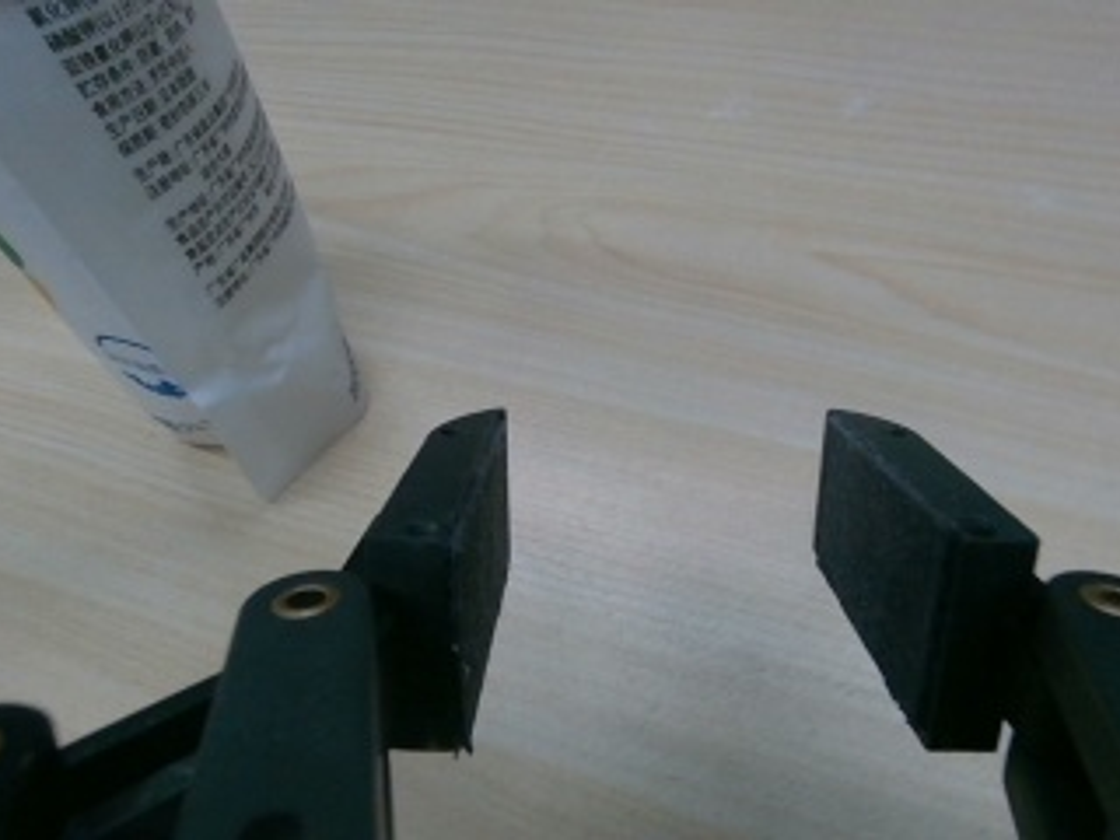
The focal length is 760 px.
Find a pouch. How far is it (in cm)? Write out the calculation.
Location: (159, 211)
Edges: (32, 281), (251, 84)
Size in the image = √((251 − 32)² + (281 − 84)²) = 295 px
Actual size ≈ 5.0 cm
Depth = focal length × actual size / size in the image = 760 × 5.0 / 295 = 12.9 cm
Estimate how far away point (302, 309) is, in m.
0.155
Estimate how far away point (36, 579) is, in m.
0.161
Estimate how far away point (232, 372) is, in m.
0.144
